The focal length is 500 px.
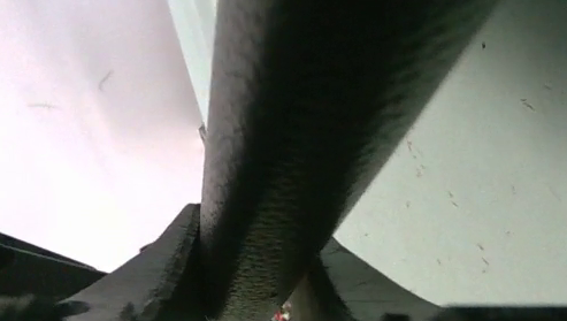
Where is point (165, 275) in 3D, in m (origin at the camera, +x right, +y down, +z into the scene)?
(-0.021, 0.021, 0.088)

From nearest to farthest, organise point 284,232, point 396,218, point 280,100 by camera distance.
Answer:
point 280,100
point 284,232
point 396,218

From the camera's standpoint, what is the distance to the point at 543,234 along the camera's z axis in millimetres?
129

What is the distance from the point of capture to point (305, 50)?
0.05m

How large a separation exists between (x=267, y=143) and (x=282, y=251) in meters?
0.03

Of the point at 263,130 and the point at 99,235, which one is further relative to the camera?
the point at 99,235

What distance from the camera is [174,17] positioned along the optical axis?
2.052ft

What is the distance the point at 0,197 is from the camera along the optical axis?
2.320 feet

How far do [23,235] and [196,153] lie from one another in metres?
0.30

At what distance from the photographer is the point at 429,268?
0.20 meters

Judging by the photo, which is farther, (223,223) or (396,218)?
(396,218)

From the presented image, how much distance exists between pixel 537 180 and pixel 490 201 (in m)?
0.02

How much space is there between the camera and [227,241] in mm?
88

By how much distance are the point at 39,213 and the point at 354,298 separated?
30.20 inches

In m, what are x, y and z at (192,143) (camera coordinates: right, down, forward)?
(-0.147, -0.028, 0.790)

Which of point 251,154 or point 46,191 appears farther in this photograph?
point 46,191

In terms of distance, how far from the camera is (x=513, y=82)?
0.12m

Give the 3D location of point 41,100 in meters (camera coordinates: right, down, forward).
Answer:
(-0.345, -0.085, 0.682)

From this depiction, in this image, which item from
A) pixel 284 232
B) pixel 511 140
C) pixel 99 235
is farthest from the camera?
pixel 99 235

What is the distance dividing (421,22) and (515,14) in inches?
3.10

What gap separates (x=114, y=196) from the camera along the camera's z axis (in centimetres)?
77.4

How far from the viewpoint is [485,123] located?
135 mm

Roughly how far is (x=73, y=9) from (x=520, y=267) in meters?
0.67
